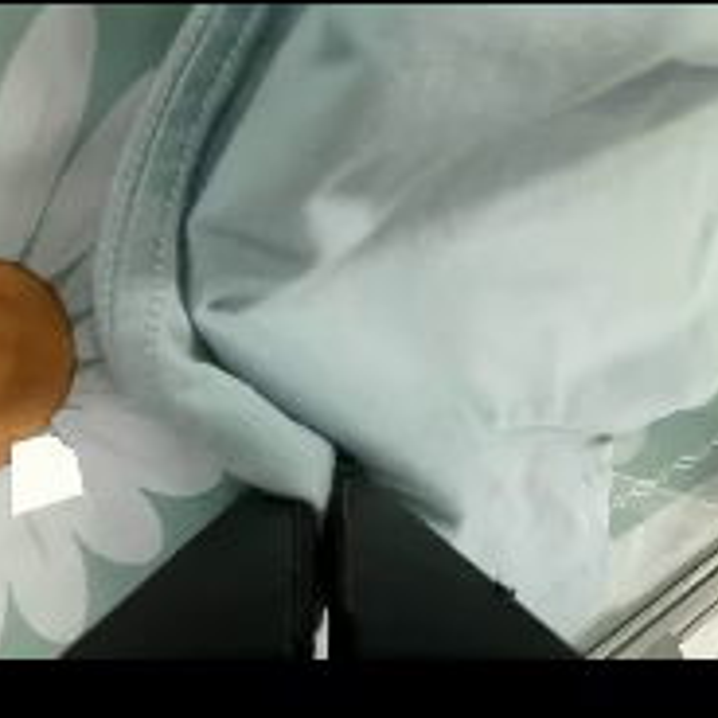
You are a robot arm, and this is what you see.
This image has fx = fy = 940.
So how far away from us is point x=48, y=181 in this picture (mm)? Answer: 150 millimeters
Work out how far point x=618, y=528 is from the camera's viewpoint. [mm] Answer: 376 millimeters
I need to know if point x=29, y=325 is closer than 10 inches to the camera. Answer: yes
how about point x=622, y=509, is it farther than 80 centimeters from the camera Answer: no
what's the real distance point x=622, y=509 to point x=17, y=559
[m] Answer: 0.261 meters
